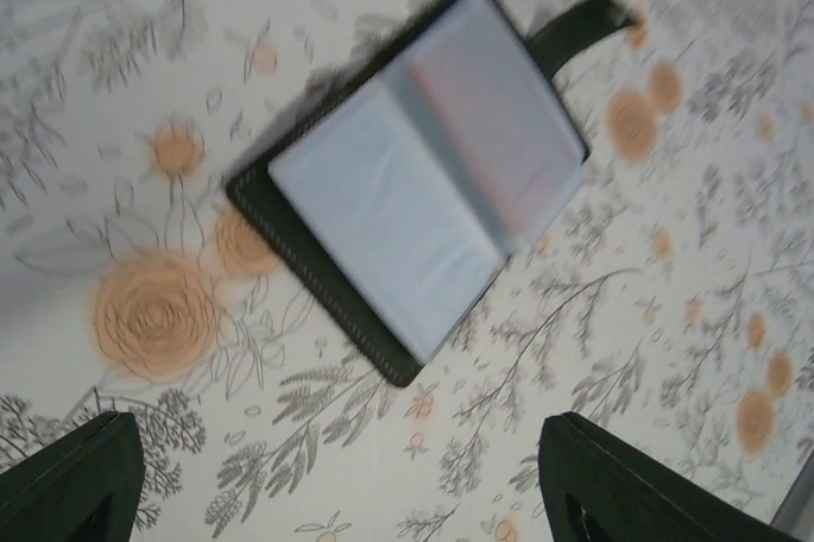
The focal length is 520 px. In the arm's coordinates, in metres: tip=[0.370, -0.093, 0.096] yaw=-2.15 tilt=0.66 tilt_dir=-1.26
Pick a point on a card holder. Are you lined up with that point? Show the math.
Card holder: at (452, 140)
Spot straight below the gripper: (229, 372)
Gap right in the picture ≈ 0.089 m
Gap up in the picture ≈ 0.087 m
Picture right, in the arm's axes = (cos(yaw), sin(yaw)) = (cos(-2.15), sin(-2.15)) = (-0.547, -0.837)
Picture up, in the arm's axes = (-sin(yaw), cos(yaw)) = (0.837, -0.547)
Move = gap right · picture right + gap up · picture up = 0.089 · (-0.547, -0.837) + 0.087 · (0.837, -0.547) = (0.024, -0.122) m
Target = tip + move = (0.370, -0.093) + (0.024, -0.122) = (0.394, -0.215) m
Length of the move = √(0.024² + (-0.122)²) = 0.124 m
Lined up (within 0.02 m)? 0.124 ≥ 0.02, so no
